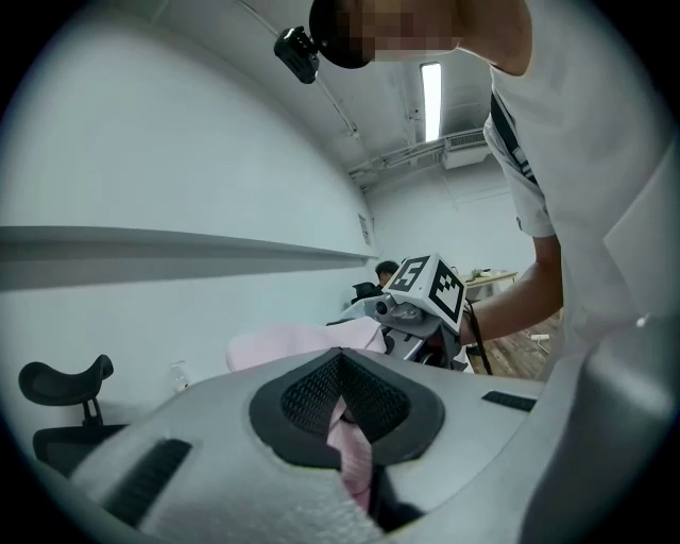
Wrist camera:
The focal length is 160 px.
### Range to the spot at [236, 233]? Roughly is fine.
The spot at [236, 233] sits about 2 feet away.

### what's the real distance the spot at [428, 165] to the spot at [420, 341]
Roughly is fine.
Straight line: 12 feet.

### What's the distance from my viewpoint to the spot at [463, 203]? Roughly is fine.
The camera is 8 feet from the spot at [463, 203].

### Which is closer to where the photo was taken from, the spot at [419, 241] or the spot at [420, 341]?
The spot at [420, 341] is closer to the camera.

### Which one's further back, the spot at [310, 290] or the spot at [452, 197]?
The spot at [452, 197] lies farther out.

